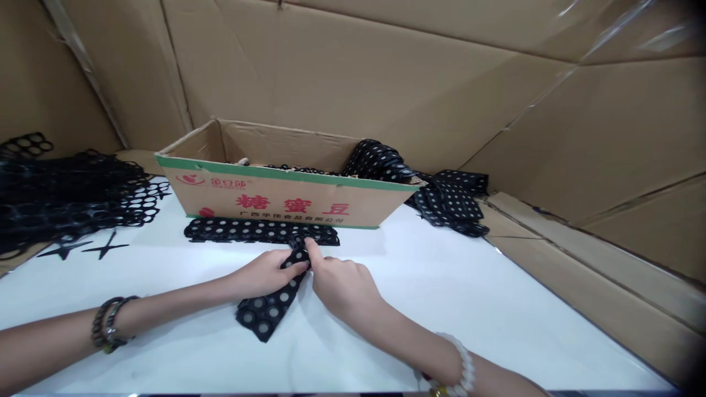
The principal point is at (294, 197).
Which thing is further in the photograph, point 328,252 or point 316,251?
point 328,252

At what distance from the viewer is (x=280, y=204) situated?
0.31 m

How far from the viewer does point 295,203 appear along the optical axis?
11.93 inches

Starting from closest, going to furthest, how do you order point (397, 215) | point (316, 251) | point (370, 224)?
1. point (316, 251)
2. point (370, 224)
3. point (397, 215)

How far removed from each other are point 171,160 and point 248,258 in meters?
0.22

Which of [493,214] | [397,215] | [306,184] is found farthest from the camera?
[493,214]

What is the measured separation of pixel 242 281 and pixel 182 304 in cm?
6.2

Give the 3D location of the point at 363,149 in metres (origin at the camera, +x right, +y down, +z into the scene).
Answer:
(0.177, -0.163, 0.444)

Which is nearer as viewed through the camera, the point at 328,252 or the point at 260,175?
the point at 260,175

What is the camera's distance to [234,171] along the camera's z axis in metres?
0.25

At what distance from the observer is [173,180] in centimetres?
26.5

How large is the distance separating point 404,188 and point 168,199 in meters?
0.47

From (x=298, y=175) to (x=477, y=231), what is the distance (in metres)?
0.47

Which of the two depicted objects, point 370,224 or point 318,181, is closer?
point 318,181

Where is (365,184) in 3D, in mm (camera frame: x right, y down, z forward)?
(110, -28, 268)

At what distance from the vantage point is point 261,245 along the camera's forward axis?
1.009 feet

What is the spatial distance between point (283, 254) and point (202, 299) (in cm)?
10.7

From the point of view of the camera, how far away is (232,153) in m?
0.52

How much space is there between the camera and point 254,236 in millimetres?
312

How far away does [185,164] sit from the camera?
23.9 cm

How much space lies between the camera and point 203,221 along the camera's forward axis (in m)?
0.33

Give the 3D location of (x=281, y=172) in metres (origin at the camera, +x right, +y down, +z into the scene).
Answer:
(-0.018, -0.047, 0.250)

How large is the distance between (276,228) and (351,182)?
0.567 feet
